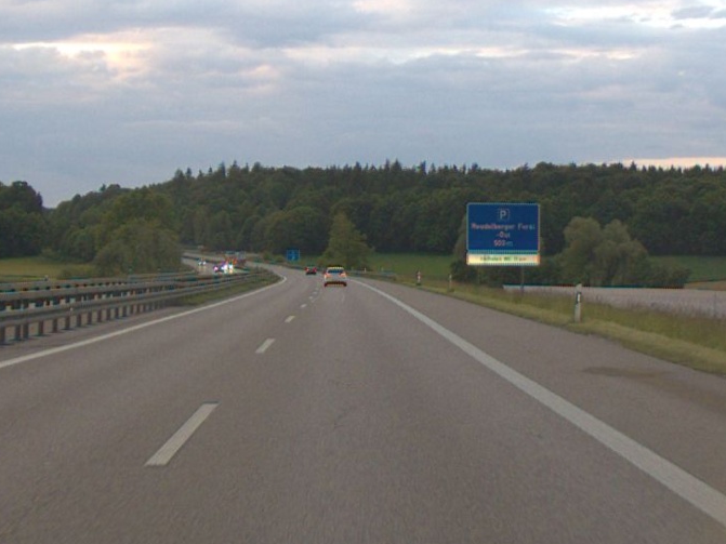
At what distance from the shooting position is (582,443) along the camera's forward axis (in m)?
15.1

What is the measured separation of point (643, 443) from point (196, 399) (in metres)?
6.57

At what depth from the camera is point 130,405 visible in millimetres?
19281

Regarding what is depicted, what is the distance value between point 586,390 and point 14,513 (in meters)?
11.5

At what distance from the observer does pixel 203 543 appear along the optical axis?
31.5 feet

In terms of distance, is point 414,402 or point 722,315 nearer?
point 414,402

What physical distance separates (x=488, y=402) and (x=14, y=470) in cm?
739

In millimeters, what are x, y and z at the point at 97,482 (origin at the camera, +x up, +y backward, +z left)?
(-1406, -12288, 1857)

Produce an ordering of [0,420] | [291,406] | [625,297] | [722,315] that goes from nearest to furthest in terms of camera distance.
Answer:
[0,420] < [291,406] < [722,315] < [625,297]

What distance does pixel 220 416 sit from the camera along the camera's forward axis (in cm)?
1753

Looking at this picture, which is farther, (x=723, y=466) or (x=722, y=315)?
(x=722, y=315)

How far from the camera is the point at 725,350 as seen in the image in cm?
2891

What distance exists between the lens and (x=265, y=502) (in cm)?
1133

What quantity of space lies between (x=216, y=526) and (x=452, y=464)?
11.6 feet

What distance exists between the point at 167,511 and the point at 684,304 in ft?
101

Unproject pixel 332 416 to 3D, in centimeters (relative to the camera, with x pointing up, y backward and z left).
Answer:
(-139, -1764, 30)

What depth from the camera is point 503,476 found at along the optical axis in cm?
1272

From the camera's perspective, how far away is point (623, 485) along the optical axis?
12322 millimetres

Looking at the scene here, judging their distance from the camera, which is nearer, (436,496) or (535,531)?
(535,531)

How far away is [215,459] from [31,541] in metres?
4.16

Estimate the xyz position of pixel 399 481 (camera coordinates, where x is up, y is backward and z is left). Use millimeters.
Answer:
(-1419, -12377, -263)

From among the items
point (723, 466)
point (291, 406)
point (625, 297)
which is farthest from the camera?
point (625, 297)

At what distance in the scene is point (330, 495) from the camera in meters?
11.7
